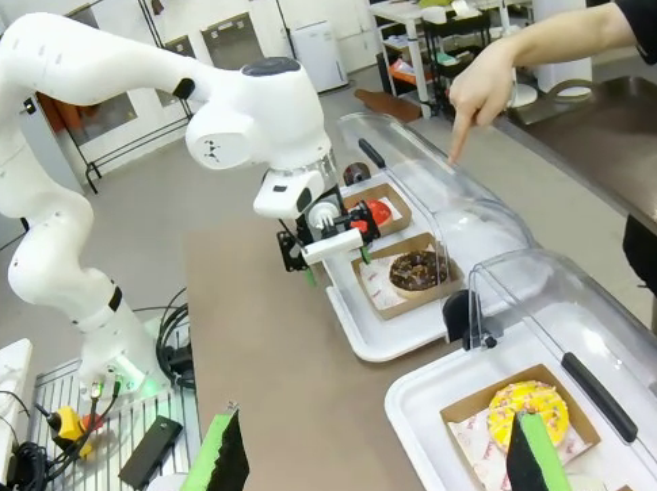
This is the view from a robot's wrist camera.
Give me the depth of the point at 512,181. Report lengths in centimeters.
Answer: 235.8 cm
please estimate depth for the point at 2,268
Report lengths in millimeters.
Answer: 3133 mm
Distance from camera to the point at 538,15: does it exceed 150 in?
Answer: No
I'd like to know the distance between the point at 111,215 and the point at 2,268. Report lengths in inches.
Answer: 39.9 in
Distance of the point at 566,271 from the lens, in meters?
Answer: 0.627 m
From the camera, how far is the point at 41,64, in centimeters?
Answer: 52.1 cm
